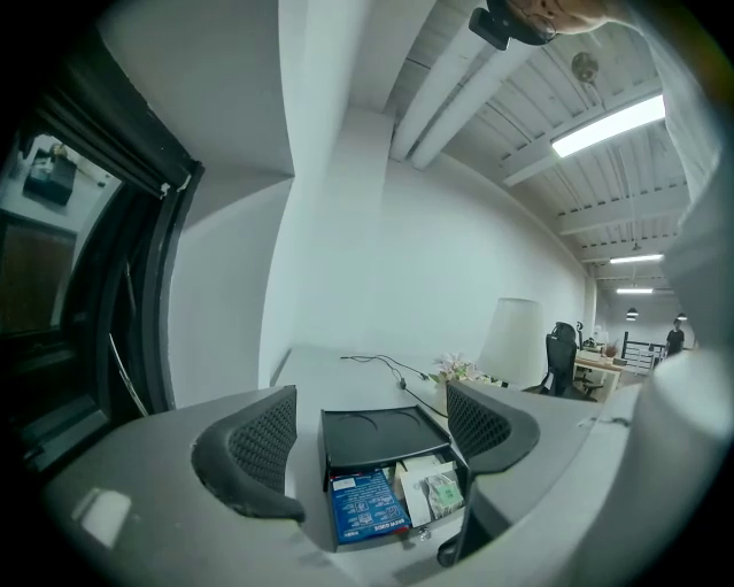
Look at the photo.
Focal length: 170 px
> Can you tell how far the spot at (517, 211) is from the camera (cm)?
166.1 cm
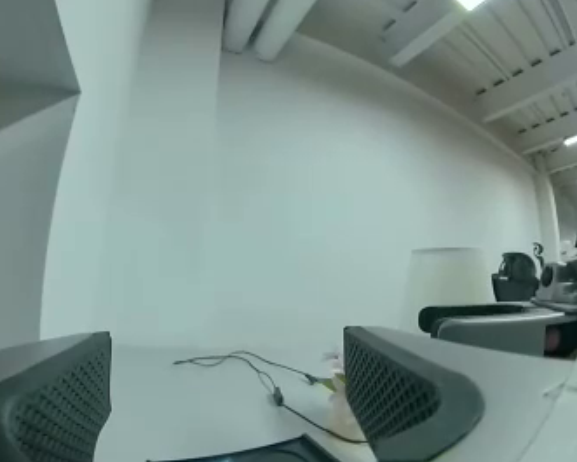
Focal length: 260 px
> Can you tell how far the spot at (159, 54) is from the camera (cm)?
92.0 cm
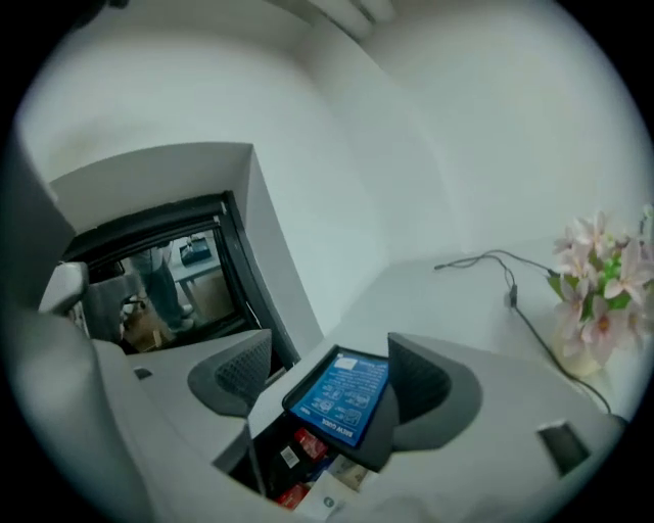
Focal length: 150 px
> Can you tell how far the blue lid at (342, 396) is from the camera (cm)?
15.2 cm
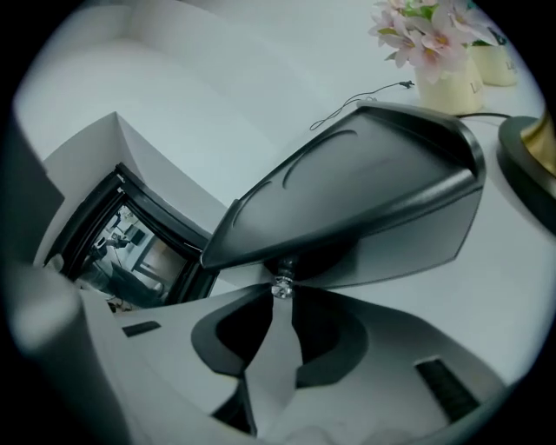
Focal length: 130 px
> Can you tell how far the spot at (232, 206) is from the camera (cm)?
22.5 cm
